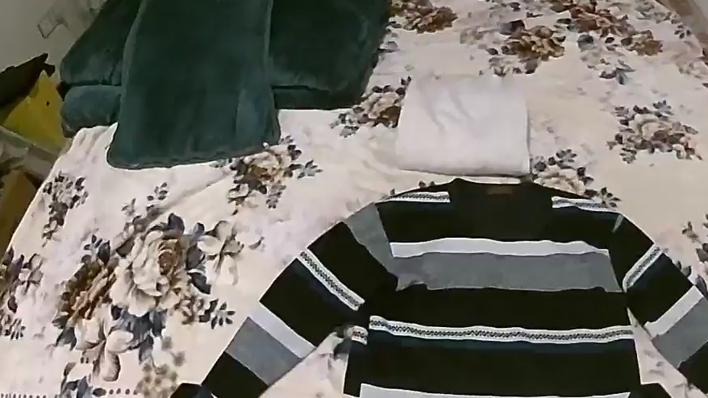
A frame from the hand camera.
If the white cloth at (461, 126) were pushed a little toward the right edge of the frame, would it get farther from the centre?
=> Yes
Trimming one side off the image so that the part of the striped sweater at (488, 304) is cut out, which side goes, the right or left?
=> Right
